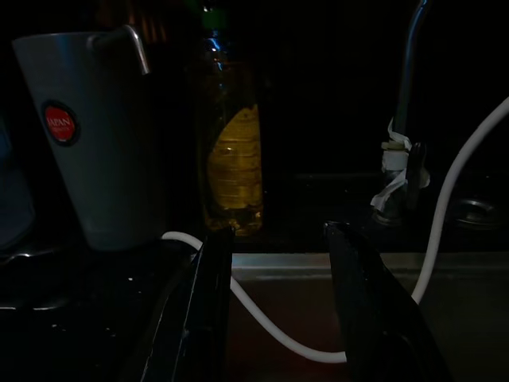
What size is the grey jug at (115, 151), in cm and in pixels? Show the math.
Physical size ≈ 23.5 cm
Opposite edges: (72, 32), (147, 240)
Size in the image = √((147 − 72)² + (240 − 32)²) = 221 px
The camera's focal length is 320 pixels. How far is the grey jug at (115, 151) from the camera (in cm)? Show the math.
Depth = focal length × physical size / size in the image = 320 × 23.5 / 221 = 34.0 cm
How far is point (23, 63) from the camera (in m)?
0.32
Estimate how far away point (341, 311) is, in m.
0.09
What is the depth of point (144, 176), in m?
0.37
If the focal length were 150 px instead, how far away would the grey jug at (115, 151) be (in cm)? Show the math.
Depth = focal length × physical size / size in the image = 150 × 23.5 / 221 = 16.0 cm
